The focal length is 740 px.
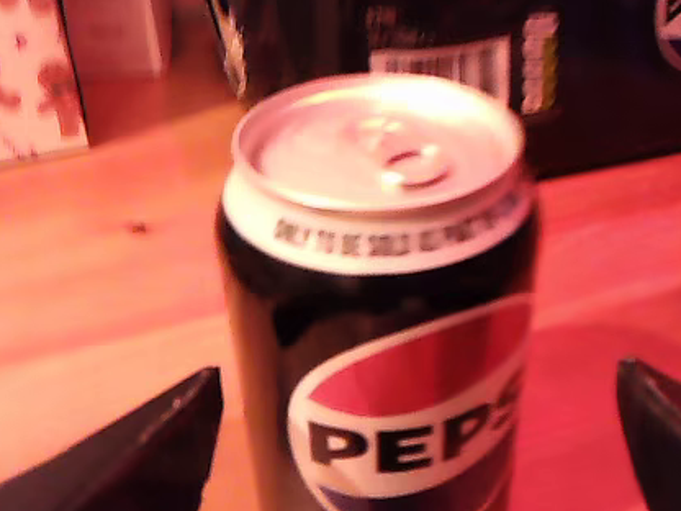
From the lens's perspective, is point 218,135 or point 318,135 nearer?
point 318,135

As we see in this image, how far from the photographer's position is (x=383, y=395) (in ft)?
0.437

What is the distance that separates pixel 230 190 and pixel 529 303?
0.061 meters

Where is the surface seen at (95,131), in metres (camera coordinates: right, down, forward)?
(-0.129, -0.066, 0.400)

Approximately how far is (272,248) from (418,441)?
4.7 cm

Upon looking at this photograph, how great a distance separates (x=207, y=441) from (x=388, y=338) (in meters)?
0.034

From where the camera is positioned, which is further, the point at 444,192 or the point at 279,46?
the point at 279,46

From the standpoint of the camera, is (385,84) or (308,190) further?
(385,84)

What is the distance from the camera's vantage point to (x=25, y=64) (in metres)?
0.348

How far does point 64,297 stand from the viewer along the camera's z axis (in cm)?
28.8

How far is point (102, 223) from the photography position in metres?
0.328

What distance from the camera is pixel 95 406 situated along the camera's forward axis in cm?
24.2

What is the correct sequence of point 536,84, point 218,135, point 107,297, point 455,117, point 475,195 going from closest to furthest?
point 475,195, point 455,117, point 107,297, point 536,84, point 218,135

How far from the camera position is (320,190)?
4.95 inches

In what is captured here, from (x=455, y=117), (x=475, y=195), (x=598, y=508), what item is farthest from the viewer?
(x=598, y=508)

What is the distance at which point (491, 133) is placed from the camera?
13.8 cm

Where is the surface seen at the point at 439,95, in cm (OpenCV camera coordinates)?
(2.0, -3.3, 15.1)

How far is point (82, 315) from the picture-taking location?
0.914ft

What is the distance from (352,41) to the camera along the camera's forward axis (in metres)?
0.279

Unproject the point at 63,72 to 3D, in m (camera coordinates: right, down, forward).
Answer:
(-0.130, -0.086, 0.356)

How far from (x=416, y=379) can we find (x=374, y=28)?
0.592ft

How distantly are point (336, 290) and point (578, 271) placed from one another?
187 millimetres

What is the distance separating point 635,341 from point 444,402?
0.465ft
